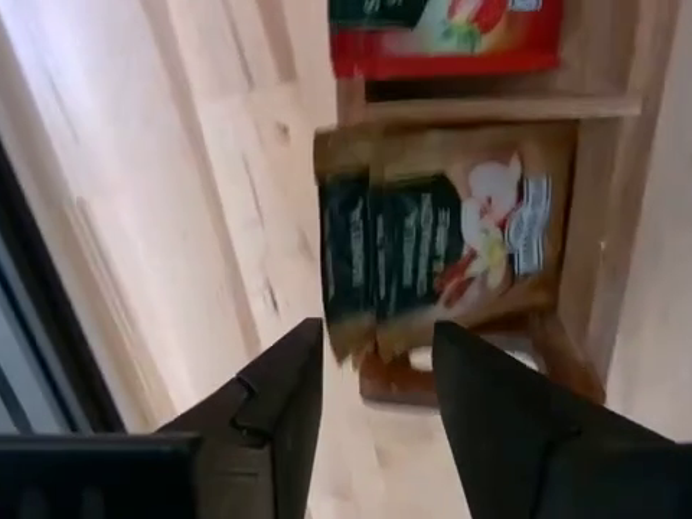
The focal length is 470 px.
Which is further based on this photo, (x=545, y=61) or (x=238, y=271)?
(x=238, y=271)

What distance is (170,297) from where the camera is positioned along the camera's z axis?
0.711 ft

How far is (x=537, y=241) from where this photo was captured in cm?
14.8

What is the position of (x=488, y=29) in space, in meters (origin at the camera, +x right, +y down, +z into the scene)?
(0.039, -0.063, 0.128)

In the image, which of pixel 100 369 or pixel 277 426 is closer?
pixel 277 426

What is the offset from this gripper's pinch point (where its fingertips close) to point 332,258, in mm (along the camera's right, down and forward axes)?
(-14, -20, 15)

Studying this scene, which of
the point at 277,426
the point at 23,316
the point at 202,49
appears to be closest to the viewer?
the point at 277,426

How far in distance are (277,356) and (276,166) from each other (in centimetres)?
11.6

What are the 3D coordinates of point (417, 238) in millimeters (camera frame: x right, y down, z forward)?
(20, -6, 134)

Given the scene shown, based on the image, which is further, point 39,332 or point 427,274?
point 39,332

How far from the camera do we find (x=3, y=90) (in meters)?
0.195

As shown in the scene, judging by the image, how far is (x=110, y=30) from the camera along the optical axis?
7.00 inches

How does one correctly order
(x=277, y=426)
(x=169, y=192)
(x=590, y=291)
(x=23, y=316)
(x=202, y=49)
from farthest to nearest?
(x=23, y=316)
(x=169, y=192)
(x=202, y=49)
(x=590, y=291)
(x=277, y=426)

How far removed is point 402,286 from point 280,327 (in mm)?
90

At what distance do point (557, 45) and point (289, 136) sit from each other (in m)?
0.095

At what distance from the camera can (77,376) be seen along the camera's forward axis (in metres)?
0.236

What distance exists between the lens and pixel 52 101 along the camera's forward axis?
0.632 ft

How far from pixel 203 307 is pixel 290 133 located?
0.091 m

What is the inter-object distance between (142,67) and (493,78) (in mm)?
132

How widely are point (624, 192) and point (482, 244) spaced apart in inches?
1.58

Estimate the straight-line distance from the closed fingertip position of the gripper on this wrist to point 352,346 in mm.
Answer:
28

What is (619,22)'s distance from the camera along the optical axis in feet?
0.367

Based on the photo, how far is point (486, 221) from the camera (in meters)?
0.141

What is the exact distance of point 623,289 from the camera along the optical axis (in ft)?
0.425

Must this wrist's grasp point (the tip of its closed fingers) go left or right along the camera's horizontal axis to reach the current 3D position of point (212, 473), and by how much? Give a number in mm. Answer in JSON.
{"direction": "left", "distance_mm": 21}

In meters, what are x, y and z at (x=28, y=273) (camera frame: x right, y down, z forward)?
(-0.148, 0.006, 0.216)

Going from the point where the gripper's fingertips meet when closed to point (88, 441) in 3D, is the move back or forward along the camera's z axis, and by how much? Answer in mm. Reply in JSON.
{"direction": "back", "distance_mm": 74}
